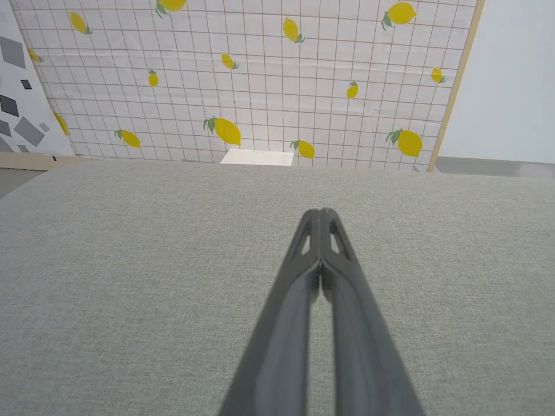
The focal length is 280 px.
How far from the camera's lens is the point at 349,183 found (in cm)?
38.2

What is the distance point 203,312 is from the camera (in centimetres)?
22.8

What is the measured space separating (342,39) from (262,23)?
216mm

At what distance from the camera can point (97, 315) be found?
0.763 feet

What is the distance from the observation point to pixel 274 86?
2.711 ft

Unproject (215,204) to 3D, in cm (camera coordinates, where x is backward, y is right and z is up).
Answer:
(-34.3, -7.3, 0.5)

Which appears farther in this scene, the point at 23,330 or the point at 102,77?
the point at 102,77

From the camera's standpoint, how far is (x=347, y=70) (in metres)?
0.768

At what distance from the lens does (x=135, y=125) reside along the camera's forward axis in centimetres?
97.4

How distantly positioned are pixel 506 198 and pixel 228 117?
780 mm

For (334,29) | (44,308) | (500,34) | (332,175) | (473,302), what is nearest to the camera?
(473,302)

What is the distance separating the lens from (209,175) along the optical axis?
16.06 inches

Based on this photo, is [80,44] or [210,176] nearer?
[210,176]

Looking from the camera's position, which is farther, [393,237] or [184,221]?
[184,221]

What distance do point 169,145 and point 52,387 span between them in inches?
35.66

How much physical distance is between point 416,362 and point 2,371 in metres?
0.282

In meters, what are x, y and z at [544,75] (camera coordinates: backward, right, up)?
(-0.831, 0.916, 0.456)

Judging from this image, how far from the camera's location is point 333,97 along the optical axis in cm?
81.8

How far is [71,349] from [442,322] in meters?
0.273

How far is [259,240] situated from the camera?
0.943 feet

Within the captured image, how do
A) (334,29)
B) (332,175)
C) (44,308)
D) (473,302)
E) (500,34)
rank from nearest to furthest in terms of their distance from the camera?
(473,302)
(44,308)
(332,175)
(334,29)
(500,34)

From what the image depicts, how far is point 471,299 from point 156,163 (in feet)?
1.447

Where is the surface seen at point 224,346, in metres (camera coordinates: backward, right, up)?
(-0.206, -0.037, -0.098)
